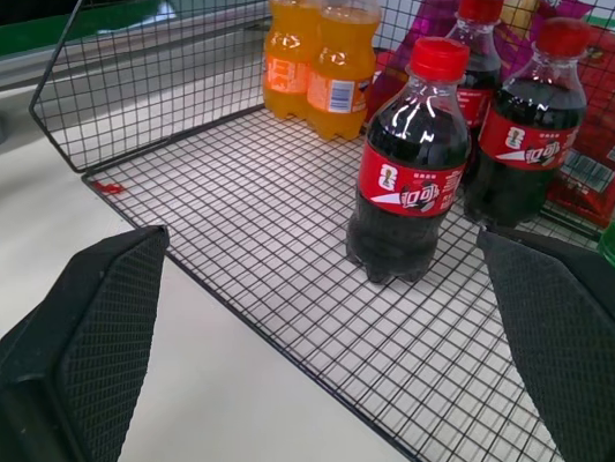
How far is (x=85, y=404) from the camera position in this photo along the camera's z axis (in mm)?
62

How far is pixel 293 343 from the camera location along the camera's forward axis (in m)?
0.273

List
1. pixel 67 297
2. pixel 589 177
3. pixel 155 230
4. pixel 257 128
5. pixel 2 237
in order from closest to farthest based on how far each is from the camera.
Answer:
pixel 67 297, pixel 155 230, pixel 2 237, pixel 589 177, pixel 257 128

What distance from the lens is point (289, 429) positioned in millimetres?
233

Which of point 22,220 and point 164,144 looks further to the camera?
point 164,144

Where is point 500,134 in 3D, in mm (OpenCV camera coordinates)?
(135, -68, 325)

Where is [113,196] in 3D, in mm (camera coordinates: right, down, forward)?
(-157, -28, 358)

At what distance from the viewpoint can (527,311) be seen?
0.085 m

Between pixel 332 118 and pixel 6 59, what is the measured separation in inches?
11.90

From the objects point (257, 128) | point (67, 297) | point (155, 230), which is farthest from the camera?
point (257, 128)

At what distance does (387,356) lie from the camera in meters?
0.275

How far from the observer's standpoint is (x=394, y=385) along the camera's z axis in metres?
0.260

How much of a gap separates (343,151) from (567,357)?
0.387 meters

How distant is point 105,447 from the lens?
68mm

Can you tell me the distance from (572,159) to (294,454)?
0.342 m

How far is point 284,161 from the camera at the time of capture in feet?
1.398

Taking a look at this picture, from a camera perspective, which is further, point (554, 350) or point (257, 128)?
point (257, 128)

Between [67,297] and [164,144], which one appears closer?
[67,297]

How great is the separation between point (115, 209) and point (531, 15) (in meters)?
0.376

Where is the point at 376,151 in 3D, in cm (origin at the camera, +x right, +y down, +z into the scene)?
(4.0, -4.6, 26.5)

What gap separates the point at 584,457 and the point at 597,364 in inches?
0.61

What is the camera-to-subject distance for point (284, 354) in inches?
10.51

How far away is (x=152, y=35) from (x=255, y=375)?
400 millimetres
